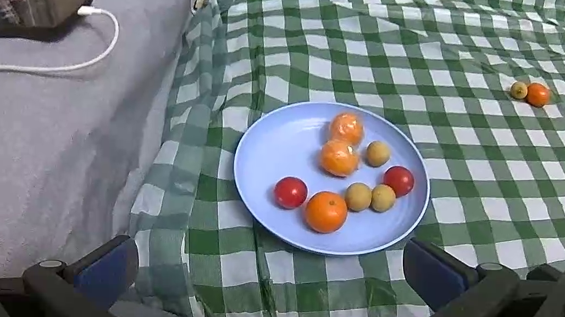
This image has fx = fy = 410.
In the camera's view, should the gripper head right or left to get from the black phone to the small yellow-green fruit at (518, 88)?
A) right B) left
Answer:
A
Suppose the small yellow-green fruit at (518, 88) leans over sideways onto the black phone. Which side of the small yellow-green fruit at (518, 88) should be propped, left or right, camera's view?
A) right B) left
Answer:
B
